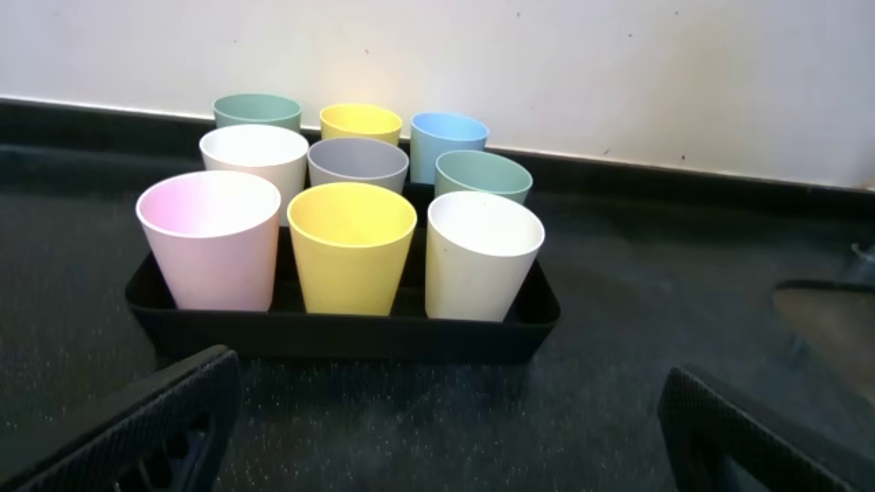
### Which side of the pink cup at (208, 212) do I nudge, right or left, so it ends up closer to the middle of the image?
left

### Suppose you trimmed away the left half of the picture. Would most of the tray at (290, 334) remain?
no

### If the tray at (290, 334) were slid straight up to the top edge of the photo, would it still be in the left half?
yes

### A puck slides from the pink cup at (208, 212) horizontally toward the left border of the image. Will it go over the image's central vertical line?
no

### Is a small leftward camera yaw a good way to centre the white cup at (256, 149)?
yes

